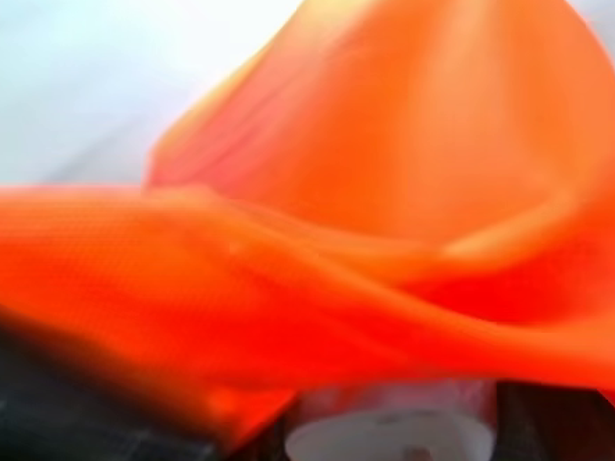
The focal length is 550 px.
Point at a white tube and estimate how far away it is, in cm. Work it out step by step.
Location: (393, 440)
Edges: (286, 438), (494, 430)
Apparent span = sqrt((494 - 286)^2 + (438 - 430)^2) = 208 px
Physical span ≈ 2.6 cm
Depth = focal length * physical span / apparent span = 550 * 2.6 / 208 = 6.9 cm
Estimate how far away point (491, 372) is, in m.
0.064
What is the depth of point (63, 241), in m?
0.061
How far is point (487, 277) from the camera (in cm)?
6.9
